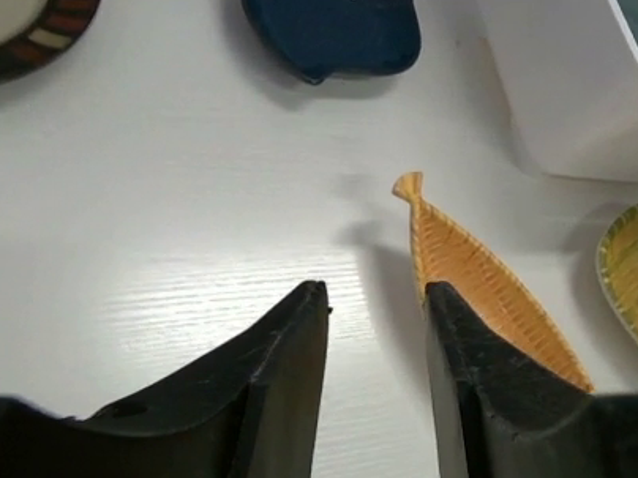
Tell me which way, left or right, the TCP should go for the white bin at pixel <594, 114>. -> Right
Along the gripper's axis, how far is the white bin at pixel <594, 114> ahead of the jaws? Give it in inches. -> Roughly 11.7 in
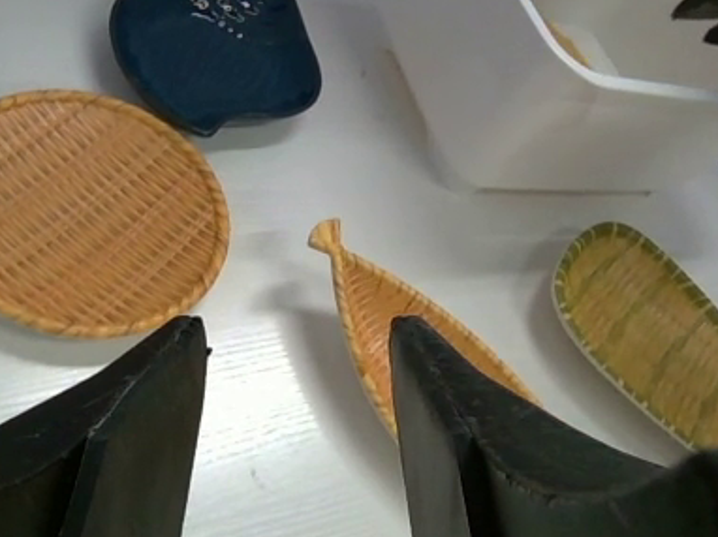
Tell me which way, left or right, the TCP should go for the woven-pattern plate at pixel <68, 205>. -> Left
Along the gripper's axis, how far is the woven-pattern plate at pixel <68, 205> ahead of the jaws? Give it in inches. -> Roughly 8.6 in
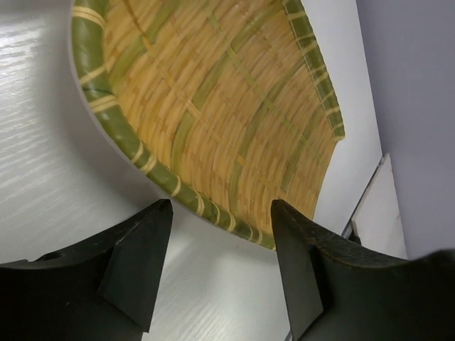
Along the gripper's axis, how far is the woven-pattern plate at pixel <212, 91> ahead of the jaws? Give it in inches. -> Roughly 2.5 in
